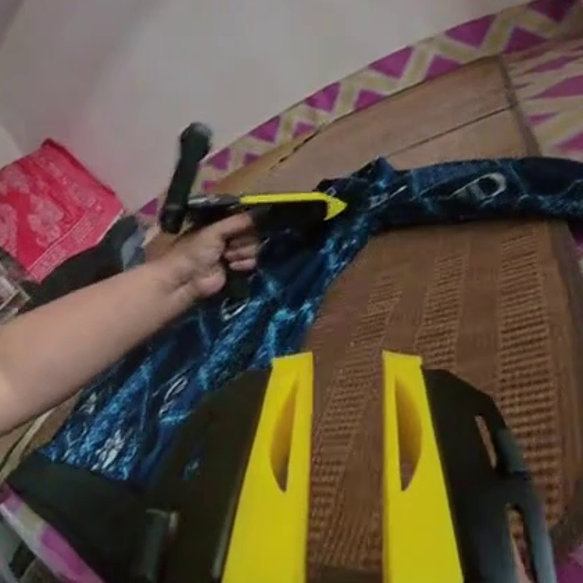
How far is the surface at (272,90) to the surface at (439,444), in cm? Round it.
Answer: approx. 229 centimetres
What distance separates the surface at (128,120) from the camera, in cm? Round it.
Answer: approx. 251 centimetres
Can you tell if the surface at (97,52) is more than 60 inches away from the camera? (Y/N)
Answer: Y
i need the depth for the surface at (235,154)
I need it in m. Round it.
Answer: approx. 2.38 metres
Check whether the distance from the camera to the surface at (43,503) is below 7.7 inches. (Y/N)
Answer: N
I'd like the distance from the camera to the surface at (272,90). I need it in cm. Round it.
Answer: approx. 205 centimetres
